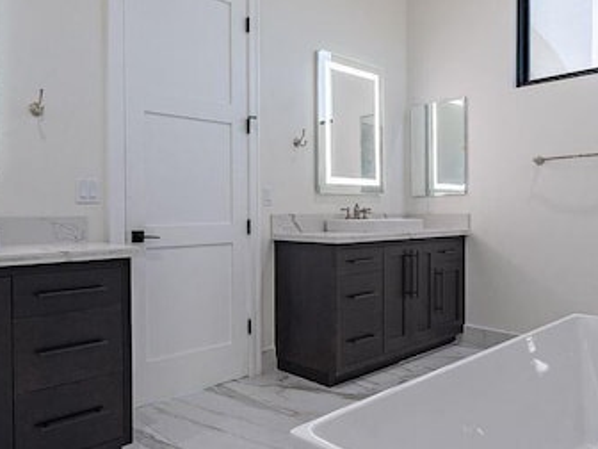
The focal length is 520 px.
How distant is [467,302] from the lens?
399 centimetres

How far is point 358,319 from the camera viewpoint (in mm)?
3115

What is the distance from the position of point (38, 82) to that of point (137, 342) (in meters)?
1.35

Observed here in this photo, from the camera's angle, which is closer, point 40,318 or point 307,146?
point 40,318

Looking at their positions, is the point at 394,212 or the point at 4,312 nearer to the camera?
the point at 4,312

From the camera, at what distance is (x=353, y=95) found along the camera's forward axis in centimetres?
389

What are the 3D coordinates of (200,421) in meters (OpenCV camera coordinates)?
(-0.49, 0.96, 2.56)

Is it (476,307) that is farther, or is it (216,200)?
(476,307)

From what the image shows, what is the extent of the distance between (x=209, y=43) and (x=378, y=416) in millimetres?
2379

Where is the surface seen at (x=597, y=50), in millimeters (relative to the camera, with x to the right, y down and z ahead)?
(1917, -1119, 3409)

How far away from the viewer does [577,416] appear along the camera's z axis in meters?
2.07

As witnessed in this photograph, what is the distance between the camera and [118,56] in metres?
2.59

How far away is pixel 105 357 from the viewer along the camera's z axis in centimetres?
204

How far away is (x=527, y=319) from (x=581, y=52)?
5.96 feet

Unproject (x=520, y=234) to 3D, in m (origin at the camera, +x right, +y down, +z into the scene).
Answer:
(1.53, 0.07, 3.67)

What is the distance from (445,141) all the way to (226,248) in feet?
6.58

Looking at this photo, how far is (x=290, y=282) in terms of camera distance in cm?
325

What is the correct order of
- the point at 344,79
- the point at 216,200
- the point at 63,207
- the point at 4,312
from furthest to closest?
the point at 344,79
the point at 216,200
the point at 63,207
the point at 4,312

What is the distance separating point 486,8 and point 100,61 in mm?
2759

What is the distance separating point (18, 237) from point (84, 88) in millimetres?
771

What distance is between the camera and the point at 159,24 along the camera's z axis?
109 inches

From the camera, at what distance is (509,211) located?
3.72 metres

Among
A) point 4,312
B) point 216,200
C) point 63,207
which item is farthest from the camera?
point 216,200
